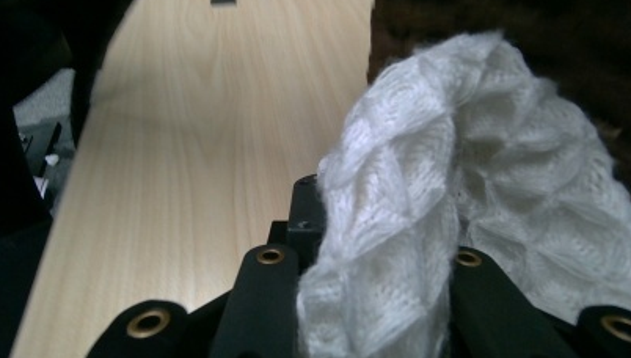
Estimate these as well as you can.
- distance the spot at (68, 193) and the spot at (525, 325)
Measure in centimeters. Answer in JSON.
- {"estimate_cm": 18.4}
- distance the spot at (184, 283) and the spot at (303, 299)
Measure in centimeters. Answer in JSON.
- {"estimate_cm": 8.6}
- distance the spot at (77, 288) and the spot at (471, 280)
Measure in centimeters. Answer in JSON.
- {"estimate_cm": 13.9}
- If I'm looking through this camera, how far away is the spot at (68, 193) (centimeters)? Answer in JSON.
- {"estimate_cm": 16.0}
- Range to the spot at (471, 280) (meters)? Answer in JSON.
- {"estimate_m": 0.068}
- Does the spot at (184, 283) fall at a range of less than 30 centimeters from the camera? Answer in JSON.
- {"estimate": true}
